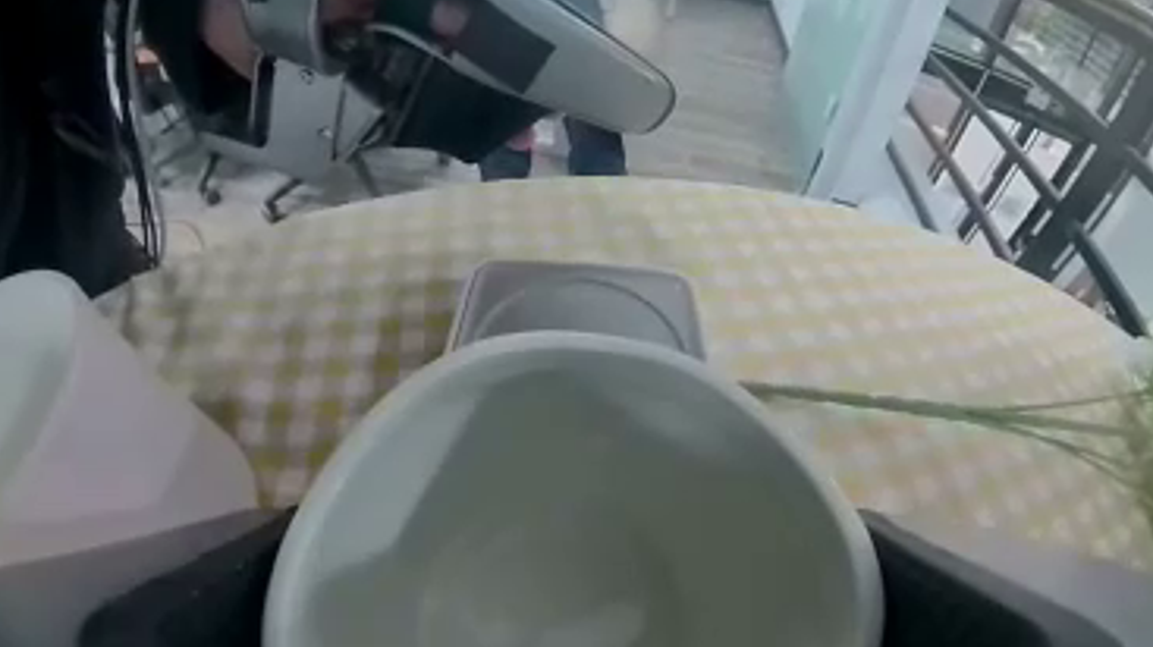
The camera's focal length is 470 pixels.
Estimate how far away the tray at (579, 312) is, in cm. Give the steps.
Physical size ~ 9.1 cm
Edges: (461, 304), (697, 313)
Size in pixels = sqrt((697 - 461)**2 + (313 - 304)**2) = 236 px
Distance = focal length * physical size / size in pixels = 470 * 9.1 / 236 = 18.1 cm
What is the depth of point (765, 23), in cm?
314.1
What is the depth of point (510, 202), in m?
0.251
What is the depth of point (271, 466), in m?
0.146
